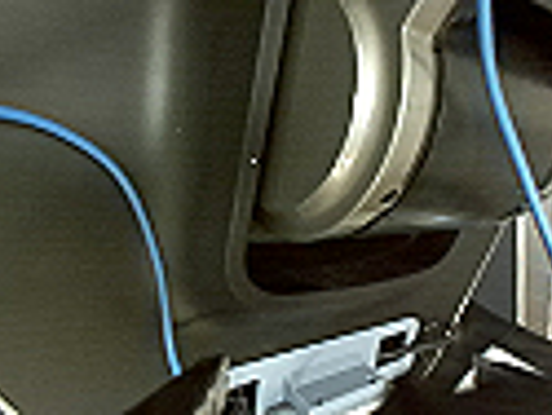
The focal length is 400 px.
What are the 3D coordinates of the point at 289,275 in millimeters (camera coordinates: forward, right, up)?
(239, 8, -41)

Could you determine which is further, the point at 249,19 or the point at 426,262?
the point at 426,262

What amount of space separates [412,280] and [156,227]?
0.189m

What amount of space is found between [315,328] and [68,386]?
0.501ft

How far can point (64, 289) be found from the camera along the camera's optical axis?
0.170 meters

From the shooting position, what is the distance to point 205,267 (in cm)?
19.8

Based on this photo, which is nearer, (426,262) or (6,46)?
(6,46)

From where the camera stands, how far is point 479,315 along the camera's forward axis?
821mm

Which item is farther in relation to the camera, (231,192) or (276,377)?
(276,377)

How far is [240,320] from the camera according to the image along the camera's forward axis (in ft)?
0.749

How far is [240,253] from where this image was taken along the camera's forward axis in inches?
7.42

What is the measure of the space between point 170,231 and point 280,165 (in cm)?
6.3

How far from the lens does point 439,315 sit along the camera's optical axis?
36.8 centimetres

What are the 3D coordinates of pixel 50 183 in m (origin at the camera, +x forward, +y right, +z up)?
(0.158, -0.090, 0.010)

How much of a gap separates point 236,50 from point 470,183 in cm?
11.8

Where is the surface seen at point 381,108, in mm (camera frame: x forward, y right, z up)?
(139, 37, 35)

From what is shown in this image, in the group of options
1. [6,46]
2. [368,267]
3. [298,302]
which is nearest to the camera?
[6,46]

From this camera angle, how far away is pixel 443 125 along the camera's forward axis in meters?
0.149

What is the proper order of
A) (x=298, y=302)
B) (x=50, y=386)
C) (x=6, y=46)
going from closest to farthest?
(x=6, y=46) < (x=50, y=386) < (x=298, y=302)

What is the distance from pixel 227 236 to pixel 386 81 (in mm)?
95

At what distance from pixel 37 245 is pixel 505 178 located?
0.214 metres

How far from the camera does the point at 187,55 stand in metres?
0.177

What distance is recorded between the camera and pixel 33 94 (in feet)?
0.497
